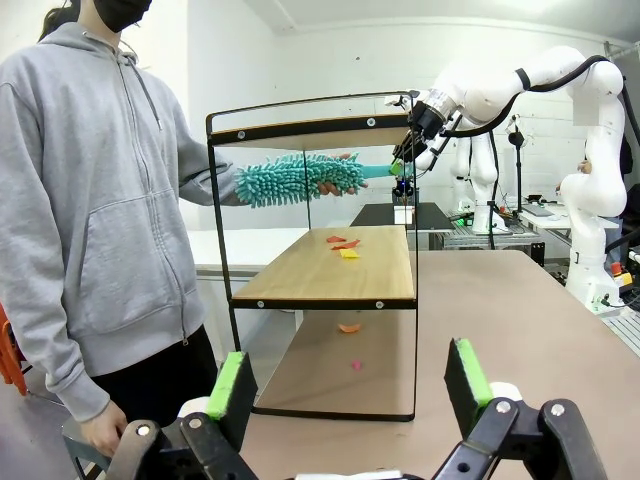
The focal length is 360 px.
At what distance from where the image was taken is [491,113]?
2.441 ft

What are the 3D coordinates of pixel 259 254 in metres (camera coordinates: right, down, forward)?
(-0.207, 0.030, 1.232)

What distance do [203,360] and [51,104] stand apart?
582 mm

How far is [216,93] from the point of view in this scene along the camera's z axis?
222.6 cm

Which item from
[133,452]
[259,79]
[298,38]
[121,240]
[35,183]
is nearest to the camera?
[133,452]

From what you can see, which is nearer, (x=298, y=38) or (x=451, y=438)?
(x=451, y=438)

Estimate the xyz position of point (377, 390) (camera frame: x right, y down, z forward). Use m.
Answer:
(0.076, 0.192, 0.453)

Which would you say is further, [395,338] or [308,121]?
[395,338]

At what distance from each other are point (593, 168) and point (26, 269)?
1.186 metres

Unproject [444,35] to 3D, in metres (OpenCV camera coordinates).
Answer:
(1.313, -2.216, 3.229)

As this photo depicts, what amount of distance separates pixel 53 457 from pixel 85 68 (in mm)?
1665

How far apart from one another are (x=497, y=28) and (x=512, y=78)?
3444mm

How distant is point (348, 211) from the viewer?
12.259 feet

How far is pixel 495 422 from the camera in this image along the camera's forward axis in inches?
3.19

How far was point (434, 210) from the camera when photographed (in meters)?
2.482

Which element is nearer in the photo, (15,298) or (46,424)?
(15,298)

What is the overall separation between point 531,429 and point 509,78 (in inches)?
32.84

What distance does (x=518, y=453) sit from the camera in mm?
81

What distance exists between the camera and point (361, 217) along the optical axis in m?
2.335

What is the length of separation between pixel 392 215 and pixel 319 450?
1.959m

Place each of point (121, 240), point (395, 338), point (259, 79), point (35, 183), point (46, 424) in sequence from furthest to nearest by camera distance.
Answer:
point (259, 79), point (46, 424), point (395, 338), point (121, 240), point (35, 183)

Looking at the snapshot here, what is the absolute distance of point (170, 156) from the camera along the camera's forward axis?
2.046ft

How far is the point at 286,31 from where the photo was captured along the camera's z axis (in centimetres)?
347.3
